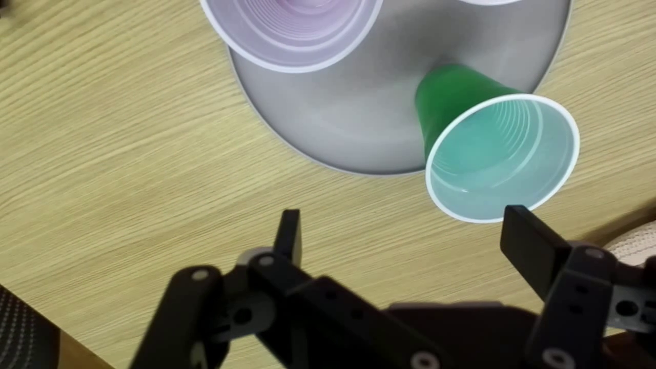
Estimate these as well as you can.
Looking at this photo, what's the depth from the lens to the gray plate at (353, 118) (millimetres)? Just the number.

345

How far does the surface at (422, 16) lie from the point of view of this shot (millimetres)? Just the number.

298

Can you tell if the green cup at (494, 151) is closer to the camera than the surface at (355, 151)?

Yes.

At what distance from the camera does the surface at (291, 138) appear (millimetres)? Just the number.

355

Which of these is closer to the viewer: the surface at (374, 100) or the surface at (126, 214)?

surface at (374, 100)

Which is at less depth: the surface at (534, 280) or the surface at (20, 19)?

surface at (534, 280)

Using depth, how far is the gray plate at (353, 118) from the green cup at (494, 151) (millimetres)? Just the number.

123

